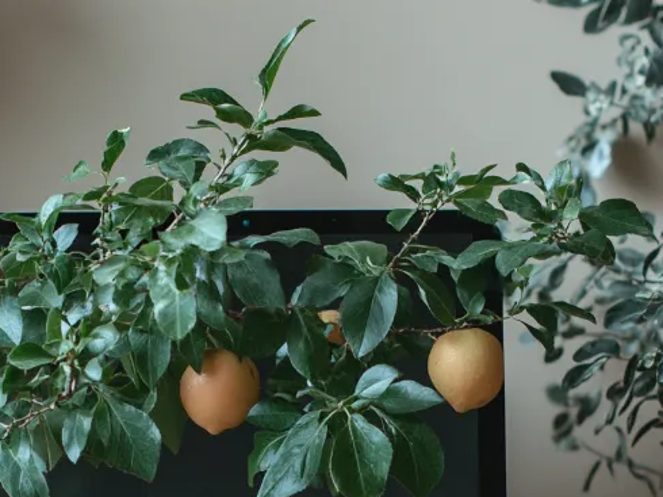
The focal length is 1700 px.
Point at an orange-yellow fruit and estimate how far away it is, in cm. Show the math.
Position in the image: (219, 390)
Edge pixels: (194, 421), (248, 358)
Span in pixels = sqrt((248 - 194)^2 + (421 - 358)^2) = 83 px
Actual span: about 7.5 cm
Depth = focal length * actual span / span in pixels = 1700 * 7.5 / 83 = 153.6 cm
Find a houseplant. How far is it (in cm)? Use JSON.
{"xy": [199, 306], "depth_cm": 145.2}
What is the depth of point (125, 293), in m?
1.44
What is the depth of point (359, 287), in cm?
148.0
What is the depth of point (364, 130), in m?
1.97
